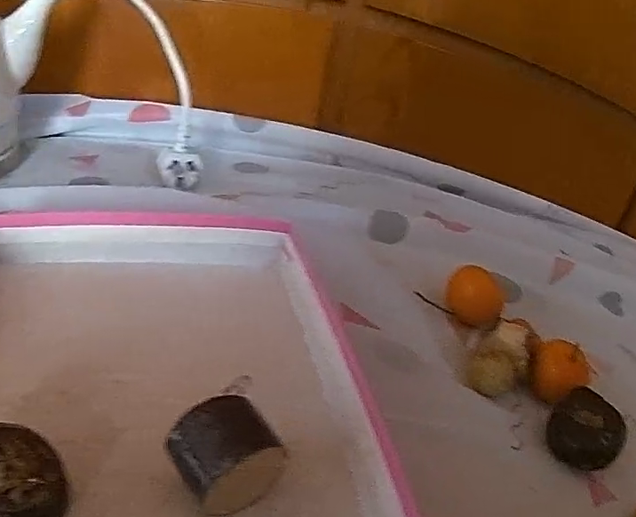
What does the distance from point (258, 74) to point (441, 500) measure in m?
0.418

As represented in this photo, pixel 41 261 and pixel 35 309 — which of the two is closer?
pixel 35 309

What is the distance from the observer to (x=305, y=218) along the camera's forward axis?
38.9cm

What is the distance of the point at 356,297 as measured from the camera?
12.93 inches

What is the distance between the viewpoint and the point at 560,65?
51.3cm

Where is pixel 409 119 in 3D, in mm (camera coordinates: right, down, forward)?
(94, -144, 539)

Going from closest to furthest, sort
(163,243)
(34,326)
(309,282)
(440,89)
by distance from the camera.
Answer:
(34,326) < (309,282) < (163,243) < (440,89)

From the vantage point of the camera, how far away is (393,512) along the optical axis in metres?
0.167

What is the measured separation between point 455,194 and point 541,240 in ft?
0.324

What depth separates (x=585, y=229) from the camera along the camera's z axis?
22.72 inches

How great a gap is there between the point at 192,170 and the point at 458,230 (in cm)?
20.6

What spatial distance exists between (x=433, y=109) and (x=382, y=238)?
207 mm

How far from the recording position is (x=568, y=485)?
241mm

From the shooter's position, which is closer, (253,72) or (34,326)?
(34,326)

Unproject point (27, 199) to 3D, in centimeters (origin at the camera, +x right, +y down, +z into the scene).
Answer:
(-18.9, -4.9, 33.0)

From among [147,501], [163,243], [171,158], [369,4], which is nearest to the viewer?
[147,501]

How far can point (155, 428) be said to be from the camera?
197mm

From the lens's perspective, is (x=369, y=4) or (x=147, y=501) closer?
(x=147, y=501)

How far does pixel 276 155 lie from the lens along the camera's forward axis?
1.643 ft

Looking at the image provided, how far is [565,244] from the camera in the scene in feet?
1.716

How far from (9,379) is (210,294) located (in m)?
0.115

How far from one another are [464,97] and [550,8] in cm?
14.2

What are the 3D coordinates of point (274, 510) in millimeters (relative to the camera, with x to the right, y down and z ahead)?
(-14, 89, 179)
